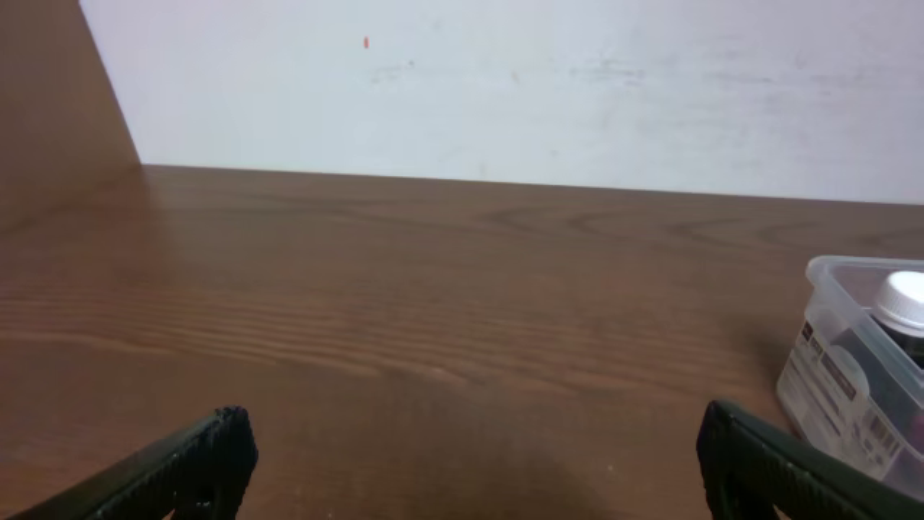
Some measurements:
how far forward along the gripper's axis is the white cap relative to the finger tips
Reply in plain English.
12.6 centimetres along the approach axis.
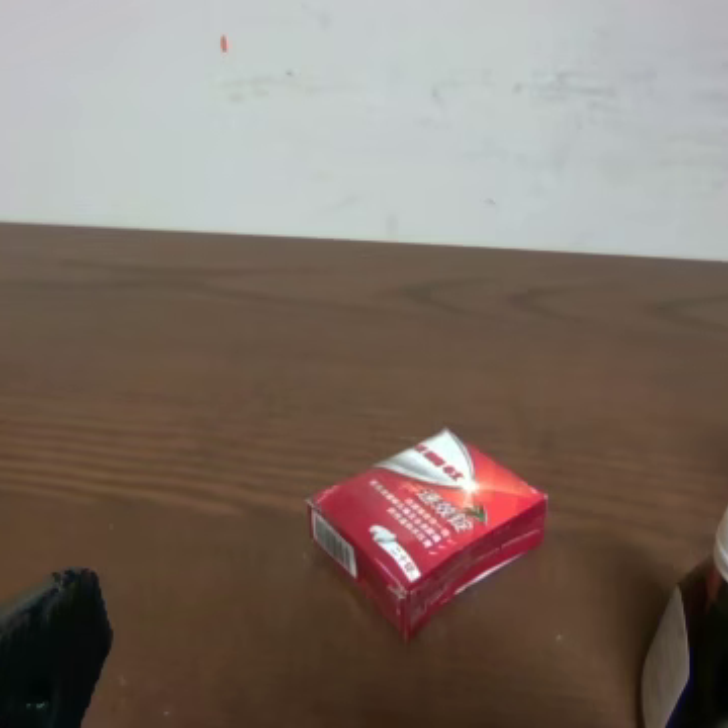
how far forward along the gripper's axis is the small red box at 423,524 relative to the finger tips
Reply in plain English.
15.0 centimetres along the approach axis.
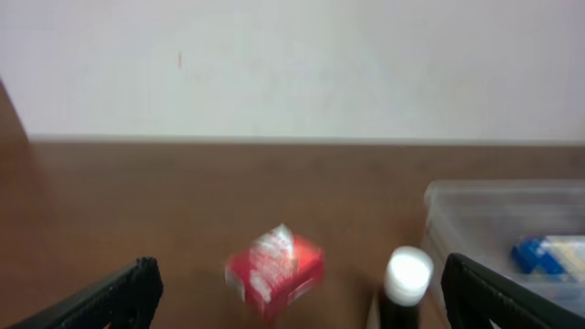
how far forward along the gripper's axis is the container at 494,211 relative to the finger tips
Reply in plain English.
25.0 centimetres along the approach axis.
